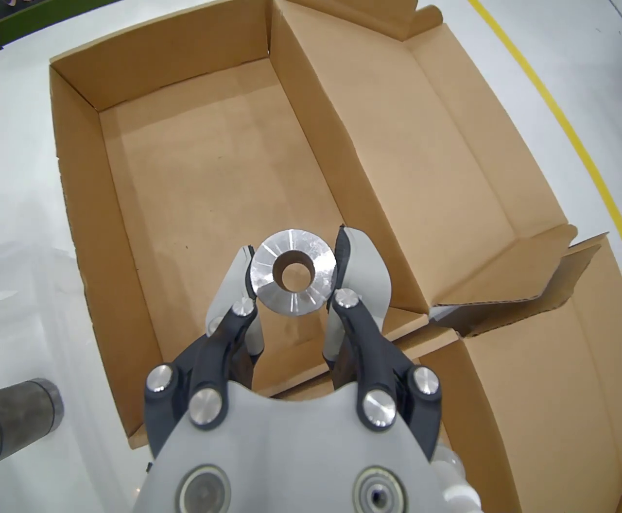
Question: Work out how far the point at (292, 147) is from the camera's viewpoint.
Answer: 24.4 cm

Question: How far apart are the point at (61, 169) and the point at (503, 299) in real space, point to point?
Answer: 31.9 cm

Question: Tell me how far into the scene the point at (503, 299) sits, measured from the camera.
Answer: 13.4 cm

Question: Quick one: how much further out is the point at (202, 127) than the point at (476, 279)?
Answer: 6.5 cm

Question: What's the as-the-crow-flies distance from the point at (292, 147) to the point at (202, 127)?
Answer: 9.8 cm

